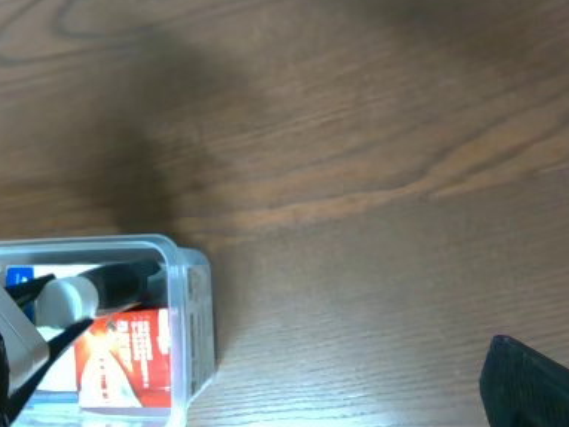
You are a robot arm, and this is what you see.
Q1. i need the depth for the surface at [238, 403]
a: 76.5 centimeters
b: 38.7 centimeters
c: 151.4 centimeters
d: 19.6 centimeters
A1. b

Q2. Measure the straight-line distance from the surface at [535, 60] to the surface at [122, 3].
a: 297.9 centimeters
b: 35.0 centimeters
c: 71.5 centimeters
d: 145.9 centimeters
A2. b

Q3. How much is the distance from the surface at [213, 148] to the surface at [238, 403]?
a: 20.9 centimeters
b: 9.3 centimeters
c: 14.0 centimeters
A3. a

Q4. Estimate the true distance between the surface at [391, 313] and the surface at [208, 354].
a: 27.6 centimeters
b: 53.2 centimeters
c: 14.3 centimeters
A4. c

